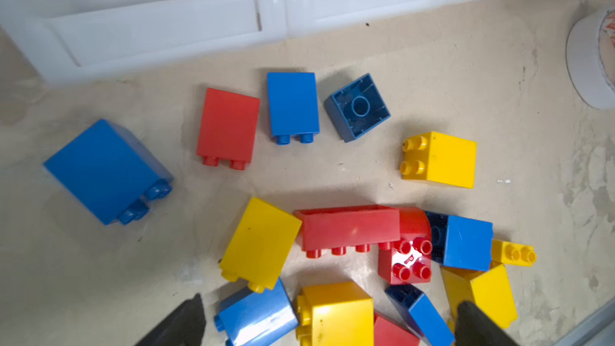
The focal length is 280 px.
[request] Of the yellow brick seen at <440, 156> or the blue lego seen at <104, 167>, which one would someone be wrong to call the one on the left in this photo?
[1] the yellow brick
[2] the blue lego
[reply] [1]
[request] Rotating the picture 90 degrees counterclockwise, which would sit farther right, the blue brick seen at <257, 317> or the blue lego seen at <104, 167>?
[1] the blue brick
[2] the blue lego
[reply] [1]
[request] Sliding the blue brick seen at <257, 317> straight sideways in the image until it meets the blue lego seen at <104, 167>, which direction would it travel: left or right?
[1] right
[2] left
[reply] [2]
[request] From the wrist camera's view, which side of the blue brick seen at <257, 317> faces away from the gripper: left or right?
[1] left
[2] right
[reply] [1]
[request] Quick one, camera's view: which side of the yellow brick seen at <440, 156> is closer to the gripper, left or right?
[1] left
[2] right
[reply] [1]
